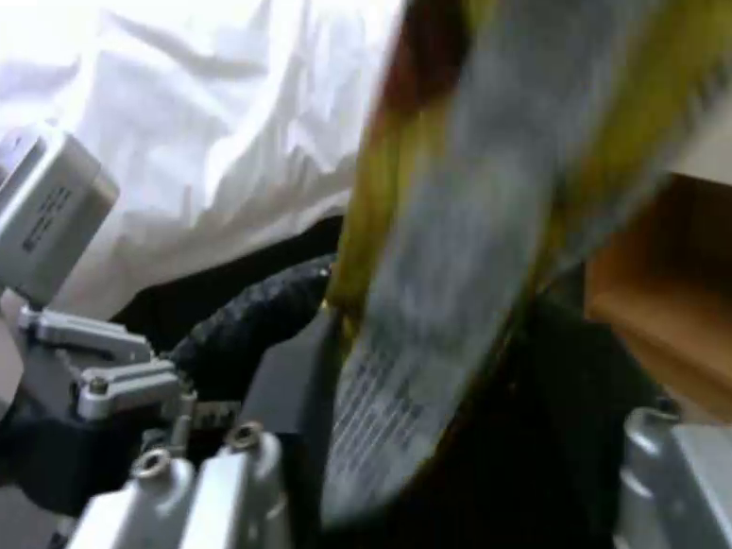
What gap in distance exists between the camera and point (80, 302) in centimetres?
49.9

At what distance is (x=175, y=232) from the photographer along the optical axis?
505mm

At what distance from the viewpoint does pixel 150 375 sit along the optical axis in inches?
7.83

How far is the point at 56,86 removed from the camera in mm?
456

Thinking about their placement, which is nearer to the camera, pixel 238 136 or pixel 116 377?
pixel 116 377

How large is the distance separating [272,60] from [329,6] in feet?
0.29

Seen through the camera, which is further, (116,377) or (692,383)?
(692,383)

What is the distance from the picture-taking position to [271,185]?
1.783ft

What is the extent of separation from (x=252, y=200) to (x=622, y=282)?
696 millimetres

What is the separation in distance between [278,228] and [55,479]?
1.352ft

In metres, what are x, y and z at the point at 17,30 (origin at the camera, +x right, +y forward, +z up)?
(-0.319, 0.449, 0.168)

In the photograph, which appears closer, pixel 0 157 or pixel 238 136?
pixel 0 157

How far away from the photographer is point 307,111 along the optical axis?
0.55 meters

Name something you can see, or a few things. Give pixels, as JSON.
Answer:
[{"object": "wrapper", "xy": [457, 258]}]

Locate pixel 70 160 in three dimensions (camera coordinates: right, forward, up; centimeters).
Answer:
(-10.1, 16.7, 2.9)

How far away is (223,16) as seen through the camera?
518 mm

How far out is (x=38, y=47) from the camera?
1.486ft

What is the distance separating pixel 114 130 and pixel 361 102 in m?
0.27
